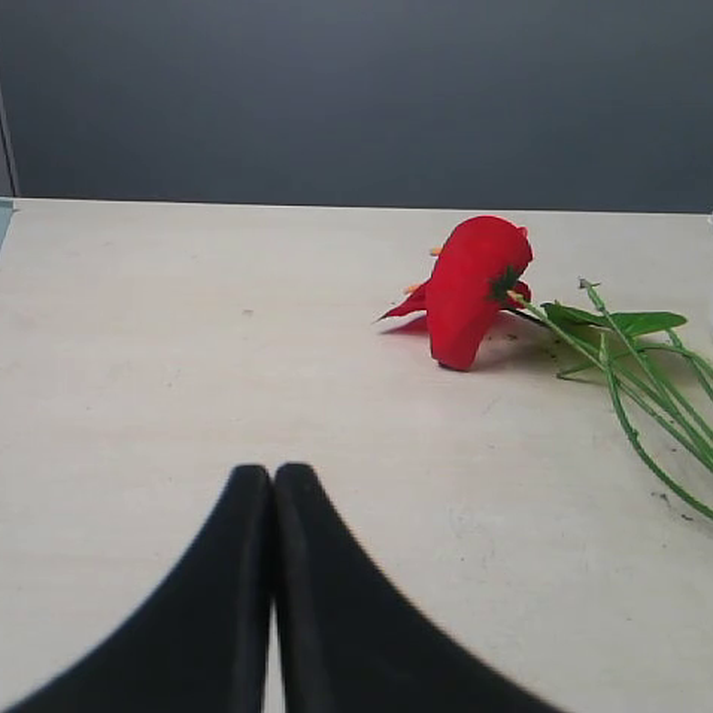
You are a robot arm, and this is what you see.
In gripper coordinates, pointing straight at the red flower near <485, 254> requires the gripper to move down.
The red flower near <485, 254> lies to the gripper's right.
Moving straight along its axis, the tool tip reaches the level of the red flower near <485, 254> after 0.302 m.
